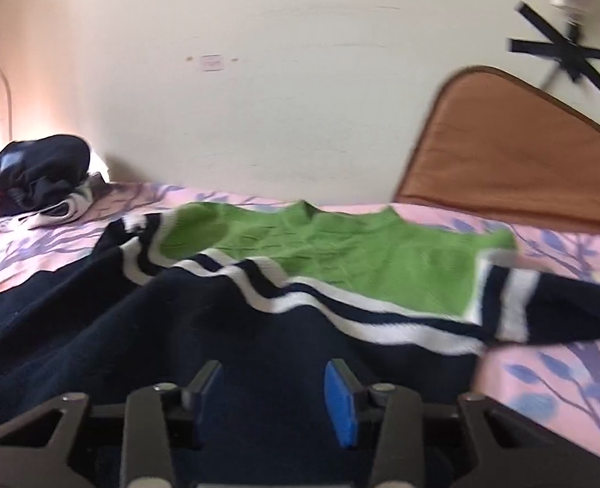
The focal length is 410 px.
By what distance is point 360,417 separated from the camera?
0.299ft

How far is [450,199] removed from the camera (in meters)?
0.515

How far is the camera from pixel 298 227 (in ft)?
1.521

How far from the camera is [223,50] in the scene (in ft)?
1.794

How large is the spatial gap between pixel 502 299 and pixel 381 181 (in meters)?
0.302

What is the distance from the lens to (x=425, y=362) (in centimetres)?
24.9

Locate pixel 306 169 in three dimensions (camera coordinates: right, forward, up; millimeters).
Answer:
(9, 581, 105)

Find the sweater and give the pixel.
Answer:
[260,270]

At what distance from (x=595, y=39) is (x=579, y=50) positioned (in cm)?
3.3

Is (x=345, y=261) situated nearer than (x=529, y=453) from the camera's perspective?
No

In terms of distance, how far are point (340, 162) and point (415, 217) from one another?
131 mm

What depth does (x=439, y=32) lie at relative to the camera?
1.493 feet

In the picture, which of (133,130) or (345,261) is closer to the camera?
(345,261)

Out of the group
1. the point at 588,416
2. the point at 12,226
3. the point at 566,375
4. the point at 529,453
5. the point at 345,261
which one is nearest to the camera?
the point at 529,453

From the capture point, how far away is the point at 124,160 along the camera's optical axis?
2.204 feet

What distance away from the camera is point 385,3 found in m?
0.461

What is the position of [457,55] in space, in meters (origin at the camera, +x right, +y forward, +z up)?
(0.197, 0.459, 0.236)

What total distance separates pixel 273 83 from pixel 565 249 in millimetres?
432
